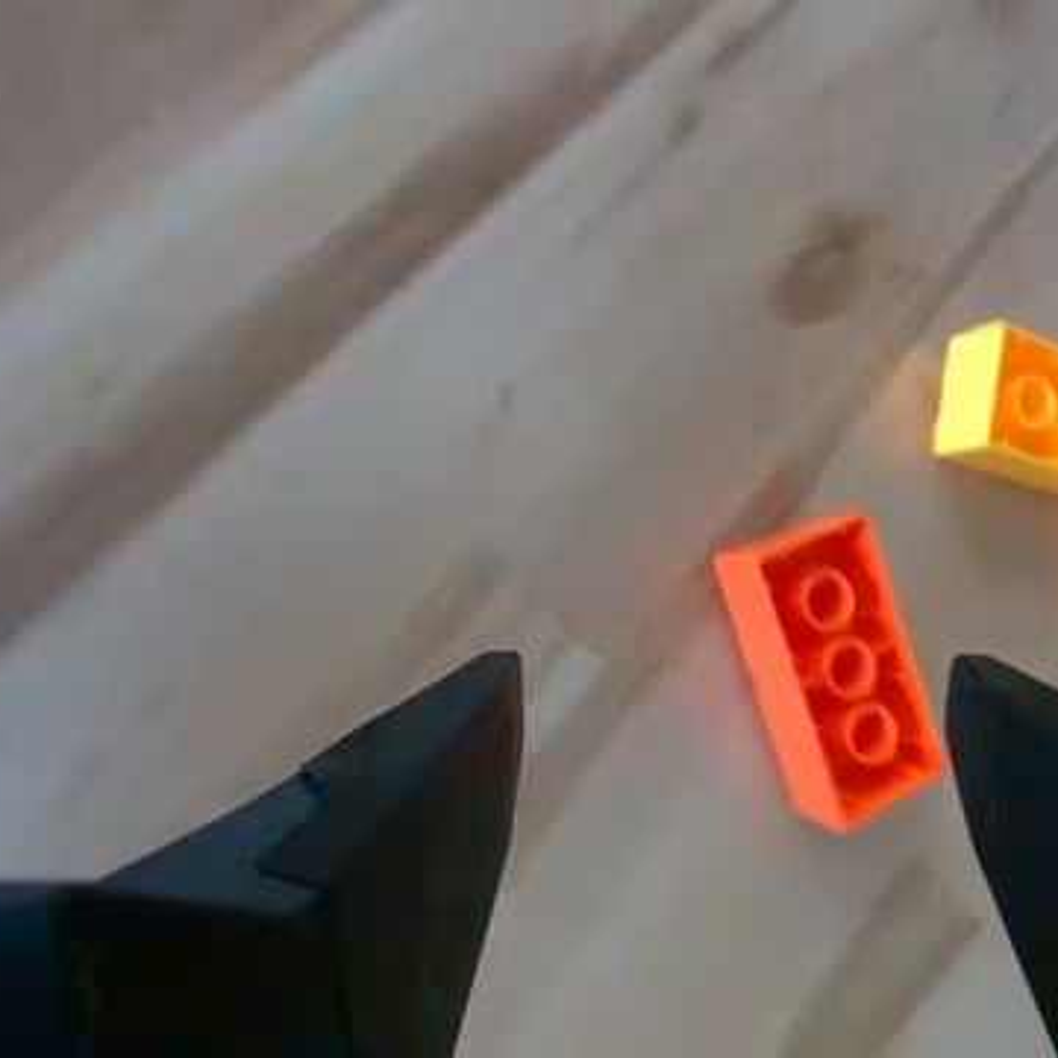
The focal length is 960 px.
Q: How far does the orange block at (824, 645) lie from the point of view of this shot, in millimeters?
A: ~211 millimeters
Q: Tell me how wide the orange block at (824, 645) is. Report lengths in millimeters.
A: ~36 millimeters
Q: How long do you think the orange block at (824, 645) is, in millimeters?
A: ~66 millimeters
